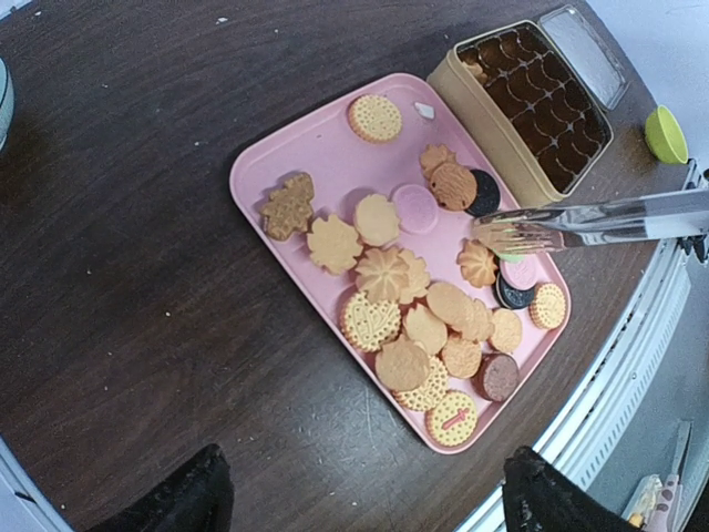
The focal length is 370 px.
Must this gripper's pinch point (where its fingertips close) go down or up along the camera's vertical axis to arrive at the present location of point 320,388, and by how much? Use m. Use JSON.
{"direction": "down", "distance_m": 0.031}

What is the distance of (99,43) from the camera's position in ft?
0.791

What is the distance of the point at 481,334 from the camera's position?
0.997 feet

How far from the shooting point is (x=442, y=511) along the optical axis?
29.1 cm

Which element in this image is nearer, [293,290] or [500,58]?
[293,290]

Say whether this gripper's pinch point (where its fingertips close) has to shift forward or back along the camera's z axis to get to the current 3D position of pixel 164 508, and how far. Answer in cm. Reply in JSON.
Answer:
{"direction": "back", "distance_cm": 3.4}

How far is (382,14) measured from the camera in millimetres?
346

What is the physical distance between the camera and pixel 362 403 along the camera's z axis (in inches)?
11.12

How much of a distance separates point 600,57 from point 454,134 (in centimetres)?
45.0

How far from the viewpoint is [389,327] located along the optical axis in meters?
0.282

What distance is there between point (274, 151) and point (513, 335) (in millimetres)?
266

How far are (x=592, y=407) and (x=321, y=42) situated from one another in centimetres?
49.8

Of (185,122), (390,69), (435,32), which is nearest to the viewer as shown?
(185,122)

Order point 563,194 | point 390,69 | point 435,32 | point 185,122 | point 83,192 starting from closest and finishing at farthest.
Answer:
1. point 83,192
2. point 185,122
3. point 563,194
4. point 390,69
5. point 435,32

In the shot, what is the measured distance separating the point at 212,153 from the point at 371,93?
0.154m

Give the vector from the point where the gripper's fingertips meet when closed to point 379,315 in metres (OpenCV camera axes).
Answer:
(0.010, -0.024, 0.187)

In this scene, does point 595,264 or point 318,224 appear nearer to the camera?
point 318,224

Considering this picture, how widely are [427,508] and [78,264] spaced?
1.153ft

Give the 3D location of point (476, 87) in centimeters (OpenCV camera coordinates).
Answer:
(10.3, -17.3, 30.0)

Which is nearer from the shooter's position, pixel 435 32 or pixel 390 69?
pixel 390 69

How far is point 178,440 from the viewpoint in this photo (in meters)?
0.232

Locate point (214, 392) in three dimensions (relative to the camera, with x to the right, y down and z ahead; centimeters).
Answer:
(-10.8, 8.3, 24.6)

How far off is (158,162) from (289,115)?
0.380 ft

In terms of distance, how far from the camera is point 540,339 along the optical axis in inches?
13.65

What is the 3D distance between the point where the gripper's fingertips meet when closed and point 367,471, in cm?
21.0

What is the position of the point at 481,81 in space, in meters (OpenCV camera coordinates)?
(0.115, -0.192, 0.320)

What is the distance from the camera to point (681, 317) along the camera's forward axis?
1.553 feet
